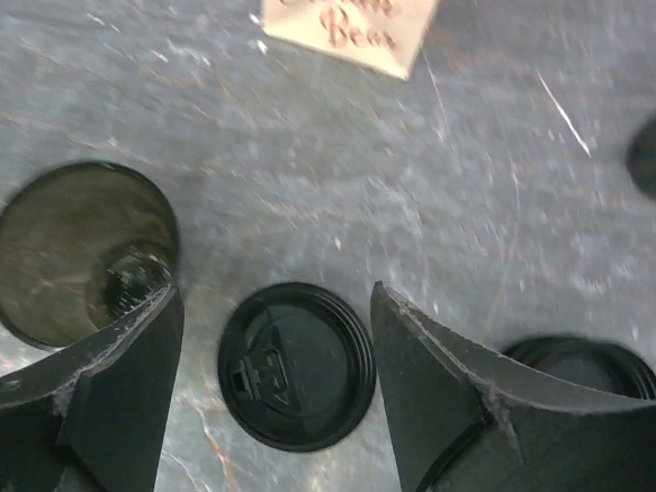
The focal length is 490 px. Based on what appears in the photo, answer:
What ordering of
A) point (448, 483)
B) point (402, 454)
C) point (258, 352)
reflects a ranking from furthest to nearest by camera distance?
1. point (258, 352)
2. point (402, 454)
3. point (448, 483)

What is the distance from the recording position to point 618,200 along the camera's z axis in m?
0.34

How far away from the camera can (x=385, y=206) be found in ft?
1.07

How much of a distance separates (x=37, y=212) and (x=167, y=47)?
18.5cm

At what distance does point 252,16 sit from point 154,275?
0.21 m

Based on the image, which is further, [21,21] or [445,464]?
[21,21]

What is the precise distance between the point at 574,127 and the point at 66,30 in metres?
0.38

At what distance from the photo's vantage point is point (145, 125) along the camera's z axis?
32.7 cm

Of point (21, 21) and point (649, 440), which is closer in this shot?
point (649, 440)

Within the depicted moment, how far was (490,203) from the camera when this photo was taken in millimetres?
334

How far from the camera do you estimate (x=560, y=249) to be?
329 millimetres

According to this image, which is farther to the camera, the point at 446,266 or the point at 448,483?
the point at 446,266

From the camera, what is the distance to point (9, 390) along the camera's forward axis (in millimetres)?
69

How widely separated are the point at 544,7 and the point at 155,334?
15.56 inches

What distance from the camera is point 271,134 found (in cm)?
33.4

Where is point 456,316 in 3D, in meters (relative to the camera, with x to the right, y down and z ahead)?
(0.078, 0.044, 0.310)

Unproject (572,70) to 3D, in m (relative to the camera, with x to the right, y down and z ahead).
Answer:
(0.177, -0.128, 0.370)

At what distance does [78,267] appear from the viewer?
0.28m

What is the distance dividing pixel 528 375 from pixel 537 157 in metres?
0.29

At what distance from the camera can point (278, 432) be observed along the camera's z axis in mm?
267

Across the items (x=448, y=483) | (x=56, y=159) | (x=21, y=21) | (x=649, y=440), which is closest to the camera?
(x=649, y=440)

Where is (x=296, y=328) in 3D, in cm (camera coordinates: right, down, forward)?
(-1.9, 4.8, 28.6)

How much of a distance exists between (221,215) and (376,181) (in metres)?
0.11
